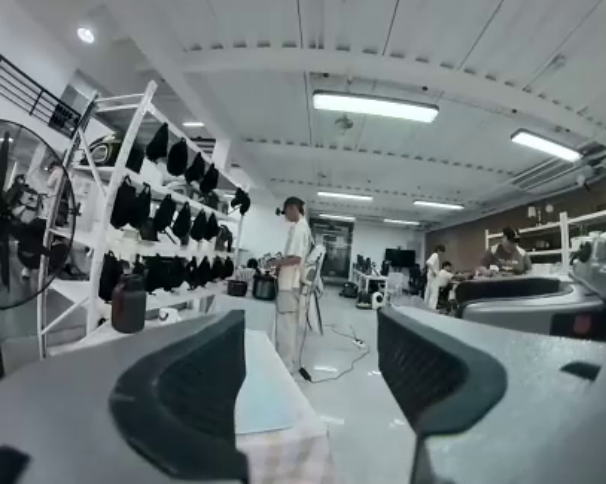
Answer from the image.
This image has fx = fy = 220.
Input: Work out how far the towel located at (265, 396) is from the point at (216, 273).
Output: 194cm
Input: Judging by depth only, is the towel located at (265, 396) nearer to the viewer than the point at (448, 347)? Answer yes or no.
Output: no
Input: Work out how far the point at (344, 66) is from the camera's viewpoint.
Output: 154cm
Input: If I'm looking through this camera, how far away is the point at (490, 133)?
Output: 222cm
